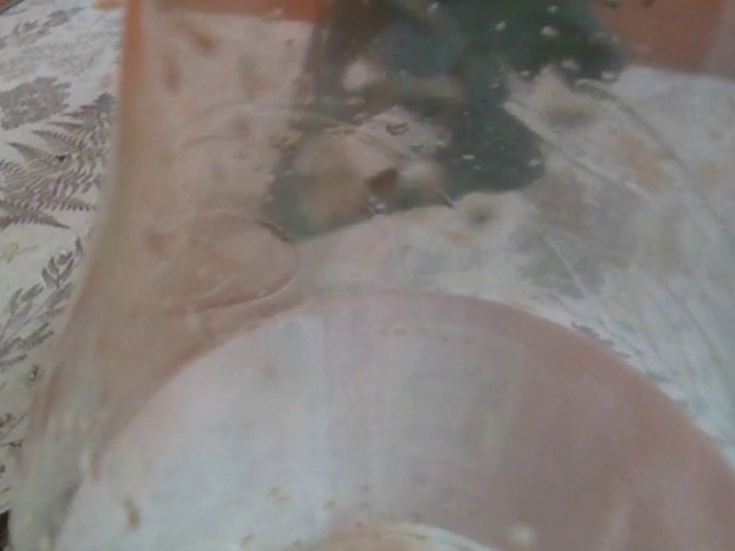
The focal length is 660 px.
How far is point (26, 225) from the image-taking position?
1.218 ft

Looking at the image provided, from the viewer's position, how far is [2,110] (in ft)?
1.526

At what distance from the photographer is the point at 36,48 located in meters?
0.542

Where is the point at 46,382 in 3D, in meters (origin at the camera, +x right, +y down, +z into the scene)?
(-0.137, 0.046, 0.288)

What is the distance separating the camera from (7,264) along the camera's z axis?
347 millimetres

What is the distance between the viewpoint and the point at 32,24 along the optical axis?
1.890ft

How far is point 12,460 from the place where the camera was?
10.32 inches

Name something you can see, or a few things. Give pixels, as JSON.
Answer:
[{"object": "clear bottle", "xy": [414, 387]}]

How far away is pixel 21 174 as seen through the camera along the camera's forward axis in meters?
0.408

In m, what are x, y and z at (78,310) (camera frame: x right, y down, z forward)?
(-0.137, 0.016, 0.318)

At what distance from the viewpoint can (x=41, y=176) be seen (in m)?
0.406

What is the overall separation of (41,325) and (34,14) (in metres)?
0.400

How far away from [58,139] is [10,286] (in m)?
0.141
